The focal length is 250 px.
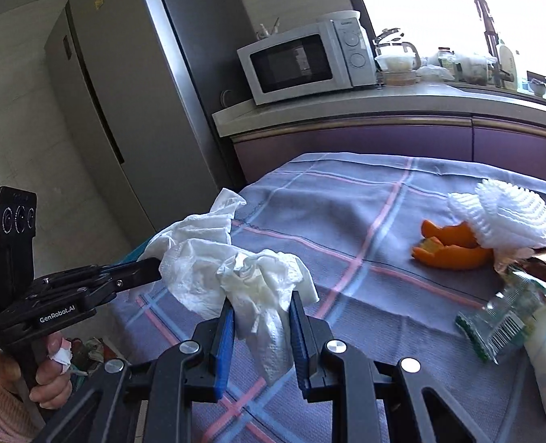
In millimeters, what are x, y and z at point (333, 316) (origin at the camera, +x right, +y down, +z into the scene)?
(47, 72, 177)

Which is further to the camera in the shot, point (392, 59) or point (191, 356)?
point (392, 59)

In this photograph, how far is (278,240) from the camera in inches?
10.86

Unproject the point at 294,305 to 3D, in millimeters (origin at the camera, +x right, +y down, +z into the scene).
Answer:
(10, 37, 105)

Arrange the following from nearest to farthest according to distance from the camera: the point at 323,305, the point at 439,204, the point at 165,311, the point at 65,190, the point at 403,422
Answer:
the point at 403,422 → the point at 323,305 → the point at 165,311 → the point at 439,204 → the point at 65,190

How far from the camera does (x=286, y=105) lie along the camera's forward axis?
726mm

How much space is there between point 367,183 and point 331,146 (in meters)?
0.358

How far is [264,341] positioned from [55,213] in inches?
57.84

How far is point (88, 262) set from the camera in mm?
1153

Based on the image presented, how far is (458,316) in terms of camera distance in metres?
0.134

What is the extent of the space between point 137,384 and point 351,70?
870 mm

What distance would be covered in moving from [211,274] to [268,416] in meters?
0.100

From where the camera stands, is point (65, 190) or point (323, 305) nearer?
point (323, 305)

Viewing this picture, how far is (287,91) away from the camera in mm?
798

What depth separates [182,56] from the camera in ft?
2.061

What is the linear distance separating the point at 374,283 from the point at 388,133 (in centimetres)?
50.5

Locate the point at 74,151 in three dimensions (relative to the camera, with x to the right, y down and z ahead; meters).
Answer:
(-1.121, -0.435, 1.049)

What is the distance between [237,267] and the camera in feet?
0.379

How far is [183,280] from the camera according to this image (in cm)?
13.2

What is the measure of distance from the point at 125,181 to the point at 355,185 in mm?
1073

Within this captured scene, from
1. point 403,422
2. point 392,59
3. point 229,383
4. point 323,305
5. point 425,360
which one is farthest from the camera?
point 392,59

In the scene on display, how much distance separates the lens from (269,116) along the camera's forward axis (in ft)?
2.220

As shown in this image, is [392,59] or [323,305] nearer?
[323,305]
